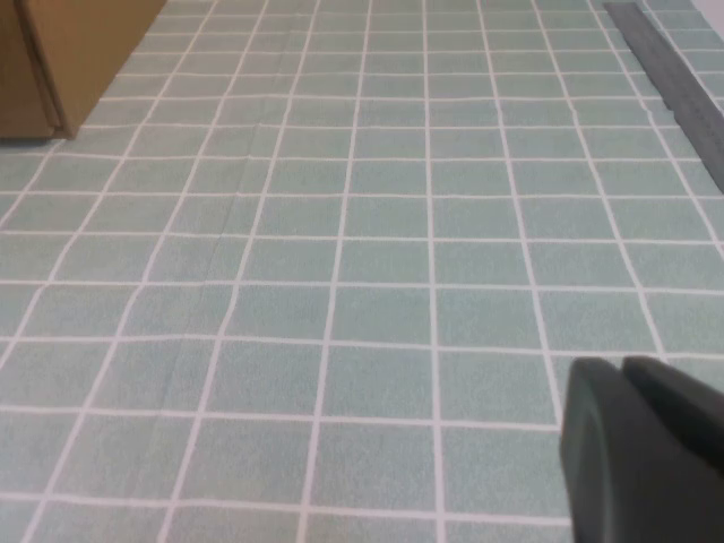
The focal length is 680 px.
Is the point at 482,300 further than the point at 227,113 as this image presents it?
No

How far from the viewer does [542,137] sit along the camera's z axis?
1.523ft

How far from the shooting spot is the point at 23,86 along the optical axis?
44.3cm

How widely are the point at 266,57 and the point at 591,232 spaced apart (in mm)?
331

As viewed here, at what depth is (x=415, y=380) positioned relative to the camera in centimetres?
30.3

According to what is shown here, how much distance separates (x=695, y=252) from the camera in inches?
14.42

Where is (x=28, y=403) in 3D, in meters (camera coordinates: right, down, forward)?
(-0.142, 0.054, 0.301)

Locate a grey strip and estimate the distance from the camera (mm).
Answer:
(669,69), 536 mm

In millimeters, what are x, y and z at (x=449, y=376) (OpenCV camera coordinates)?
(43, 43, 305)

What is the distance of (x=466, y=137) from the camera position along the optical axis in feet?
1.53

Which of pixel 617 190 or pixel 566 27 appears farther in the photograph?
pixel 566 27

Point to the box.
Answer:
[69,57]

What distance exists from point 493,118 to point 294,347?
0.842ft

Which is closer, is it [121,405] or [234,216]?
[121,405]

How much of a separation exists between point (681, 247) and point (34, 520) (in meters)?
0.33

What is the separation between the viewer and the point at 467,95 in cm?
51.6

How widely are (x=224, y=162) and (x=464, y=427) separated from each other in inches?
10.10

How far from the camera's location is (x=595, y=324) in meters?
0.33

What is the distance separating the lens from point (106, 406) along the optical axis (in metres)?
0.30
